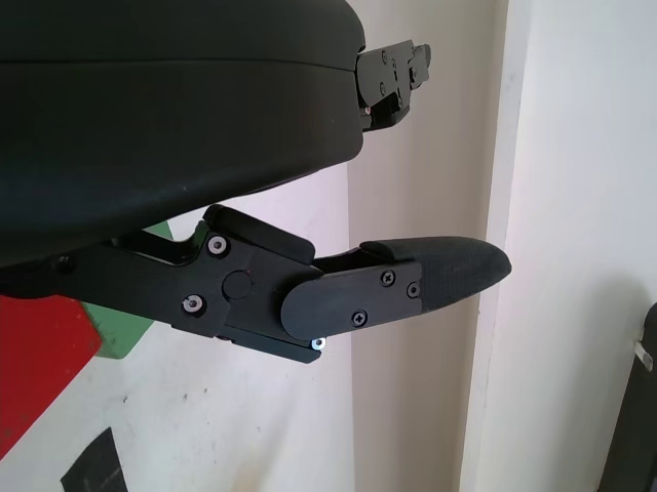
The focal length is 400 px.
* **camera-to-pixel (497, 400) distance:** 55.1 cm
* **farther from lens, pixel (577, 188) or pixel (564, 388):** pixel (564, 388)
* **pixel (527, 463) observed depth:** 58.1 cm
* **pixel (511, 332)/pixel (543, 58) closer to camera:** pixel (543, 58)
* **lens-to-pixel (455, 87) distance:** 48.3 cm
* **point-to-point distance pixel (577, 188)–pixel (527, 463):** 40.8 cm
